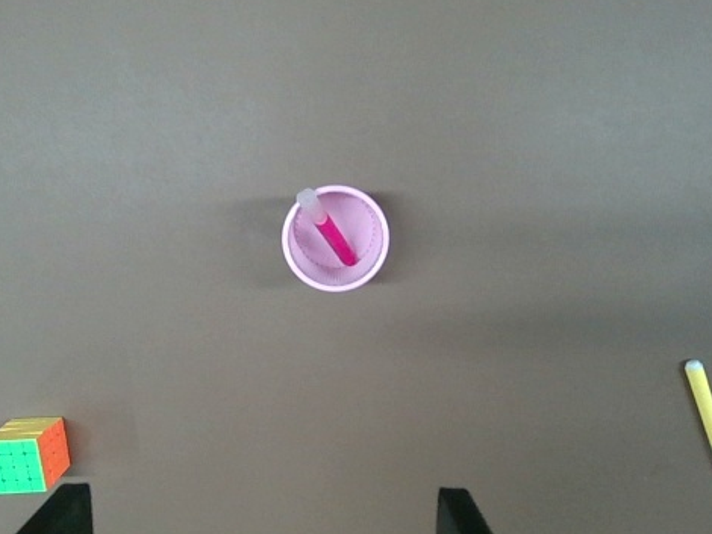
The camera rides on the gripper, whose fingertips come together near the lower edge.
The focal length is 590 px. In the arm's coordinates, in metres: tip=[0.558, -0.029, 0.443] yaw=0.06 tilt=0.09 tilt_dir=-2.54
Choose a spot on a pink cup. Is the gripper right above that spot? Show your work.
Pink cup: pixel (305, 263)
Where the gripper would land: (325, 303)
Error right in the picture ≈ -0.016 m
Error up in the picture ≈ 0.044 m
Picture right, in the arm's axes = (cos(yaw), sin(yaw)) = (cos(0.06), sin(0.06)) = (0.998, 0.060)
Picture up, in the arm's axes = (-sin(yaw), cos(yaw)) = (-0.060, 0.998)
Move = error right * picture right + error up * picture up = -0.016 * (0.998, 0.060) + 0.044 * (-0.060, 0.998) = (-0.019, 0.043) m
New position = tip + move = (0.558, -0.029) + (-0.019, 0.043) = (0.539, 0.014) m
Length of the move = sqrt((-0.019)^2 + 0.043^2) = 0.047 m
Lined up (within 0.02 m)? 0.047 >= 0.02, so no
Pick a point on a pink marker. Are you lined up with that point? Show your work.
Pink marker: pixel (308, 200)
Where the gripper would land: (325, 303)
Error right in the picture ≈ -0.007 m
Error up in the picture ≈ 0.101 m
Picture right, in the arm's axes = (cos(yaw), sin(yaw)) = (cos(0.06), sin(0.06)) = (0.998, 0.060)
Picture up, in the arm's axes = (-sin(yaw), cos(yaw)) = (-0.060, 0.998)
Move = error right * picture right + error up * picture up = -0.007 * (0.998, 0.060) + 0.101 * (-0.060, 0.998) = (-0.013, 0.100) m
New position = tip + move = (0.558, -0.029) + (-0.013, 0.100) = (0.545, 0.071) m
Length of the move = sqrt((-0.013)^2 + 0.100^2) = 0.101 m
Lined up (within 0.02 m)? 0.101 >= 0.02, so no
